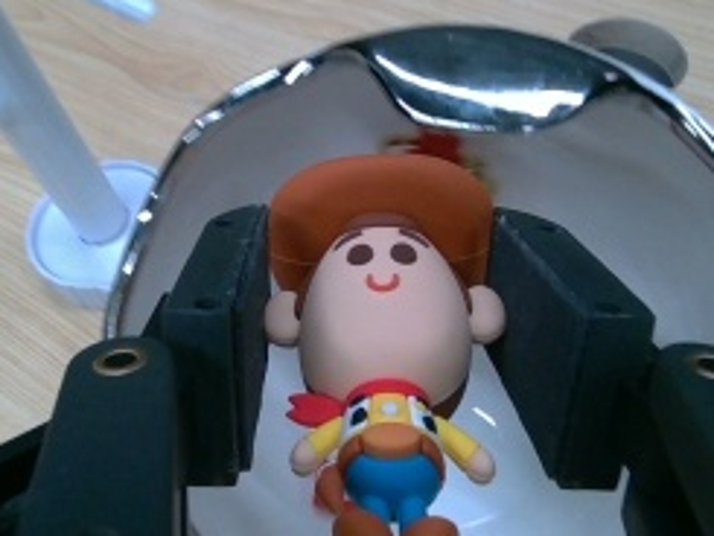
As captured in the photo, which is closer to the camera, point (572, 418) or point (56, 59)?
point (572, 418)

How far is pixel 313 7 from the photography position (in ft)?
1.00

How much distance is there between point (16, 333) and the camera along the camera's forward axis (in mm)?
228

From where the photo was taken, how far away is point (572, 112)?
110mm

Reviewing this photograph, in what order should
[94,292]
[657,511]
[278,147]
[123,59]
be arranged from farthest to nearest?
[123,59], [94,292], [278,147], [657,511]

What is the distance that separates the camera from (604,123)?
13.1 centimetres

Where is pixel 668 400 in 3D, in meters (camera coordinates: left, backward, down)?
(-0.033, -0.069, 0.014)

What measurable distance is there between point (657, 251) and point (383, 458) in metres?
0.10

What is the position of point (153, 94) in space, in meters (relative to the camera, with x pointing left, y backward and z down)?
(0.094, -0.284, -0.080)

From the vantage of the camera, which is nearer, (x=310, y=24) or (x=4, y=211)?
(x=4, y=211)

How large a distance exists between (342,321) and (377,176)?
3.0 centimetres

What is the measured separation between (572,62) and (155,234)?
3.59 inches

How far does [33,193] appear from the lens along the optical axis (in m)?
0.26

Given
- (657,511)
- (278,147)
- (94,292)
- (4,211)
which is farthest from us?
(4,211)

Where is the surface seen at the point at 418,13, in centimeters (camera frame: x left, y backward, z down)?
(-2.9, -29.5, -12.0)

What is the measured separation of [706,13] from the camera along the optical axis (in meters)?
0.28

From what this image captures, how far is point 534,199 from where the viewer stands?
0.17 metres

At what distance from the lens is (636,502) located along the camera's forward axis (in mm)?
76

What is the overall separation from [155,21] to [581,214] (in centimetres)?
24.3

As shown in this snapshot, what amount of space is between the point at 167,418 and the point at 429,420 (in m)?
0.04

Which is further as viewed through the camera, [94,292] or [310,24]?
[310,24]

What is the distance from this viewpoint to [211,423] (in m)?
0.08
